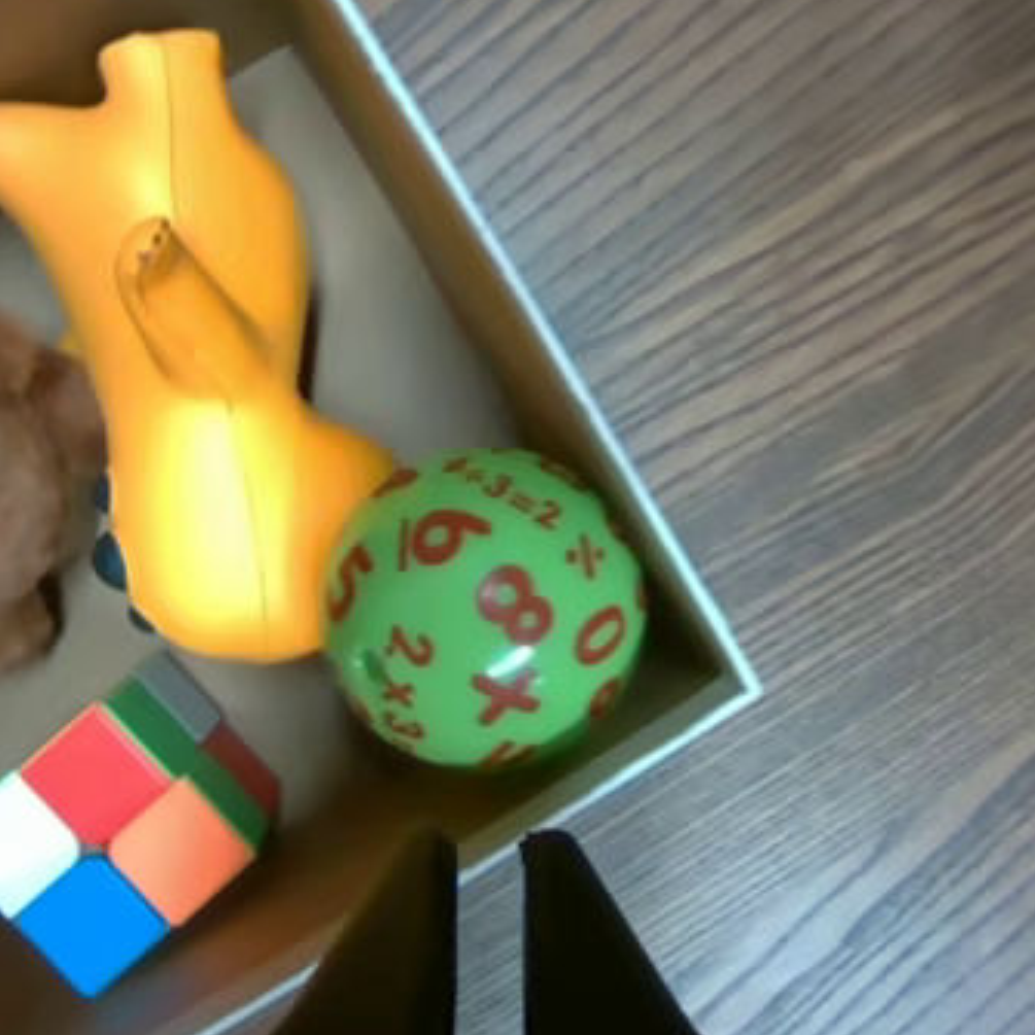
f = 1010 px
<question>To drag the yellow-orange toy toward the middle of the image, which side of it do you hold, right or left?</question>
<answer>right</answer>
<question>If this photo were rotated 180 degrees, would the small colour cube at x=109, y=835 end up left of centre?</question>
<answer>no</answer>
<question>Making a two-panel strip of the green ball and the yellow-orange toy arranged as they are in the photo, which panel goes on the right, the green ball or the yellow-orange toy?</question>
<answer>the green ball</answer>
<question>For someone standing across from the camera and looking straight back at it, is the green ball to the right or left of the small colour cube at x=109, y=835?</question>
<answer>left</answer>
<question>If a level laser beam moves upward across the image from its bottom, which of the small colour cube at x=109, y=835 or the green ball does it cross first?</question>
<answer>the small colour cube</answer>
